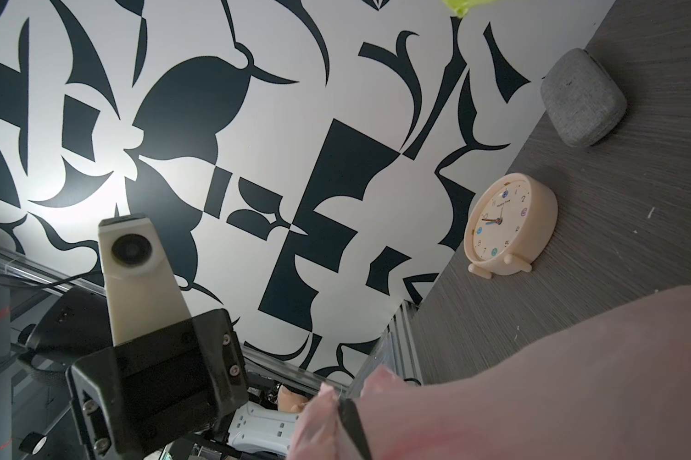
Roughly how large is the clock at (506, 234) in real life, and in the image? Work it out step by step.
True size ≈ 13.7 cm
Endpoints: (486, 278), (533, 178)
Size in pixels = √((533 - 486)² + (278 - 178)²) = 110 px
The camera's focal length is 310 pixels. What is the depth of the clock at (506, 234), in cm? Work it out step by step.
Distance = focal length × true size / size in pixels = 310 × 13.7 / 110 = 38.6 cm
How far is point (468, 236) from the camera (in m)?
0.462
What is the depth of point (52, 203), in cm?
62.3
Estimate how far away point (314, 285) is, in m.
0.679
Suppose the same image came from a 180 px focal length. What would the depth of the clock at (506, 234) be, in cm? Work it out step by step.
Distance = focal length × true size / size in pixels = 180 × 13.7 / 110 = 22.4 cm
